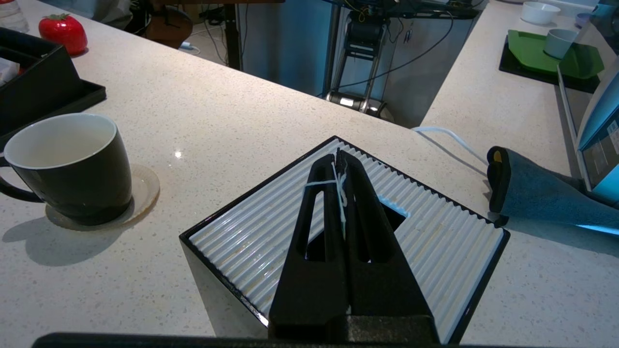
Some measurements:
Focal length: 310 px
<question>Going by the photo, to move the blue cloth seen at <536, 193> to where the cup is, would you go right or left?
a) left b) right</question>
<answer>a</answer>
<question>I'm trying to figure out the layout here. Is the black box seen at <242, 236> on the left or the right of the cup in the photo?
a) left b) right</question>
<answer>b</answer>
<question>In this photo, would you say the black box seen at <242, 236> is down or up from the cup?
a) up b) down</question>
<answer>b</answer>
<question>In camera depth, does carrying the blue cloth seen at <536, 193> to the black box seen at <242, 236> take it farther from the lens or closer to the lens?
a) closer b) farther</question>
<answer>a</answer>
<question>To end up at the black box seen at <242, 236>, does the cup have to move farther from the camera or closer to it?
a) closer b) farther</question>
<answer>a</answer>
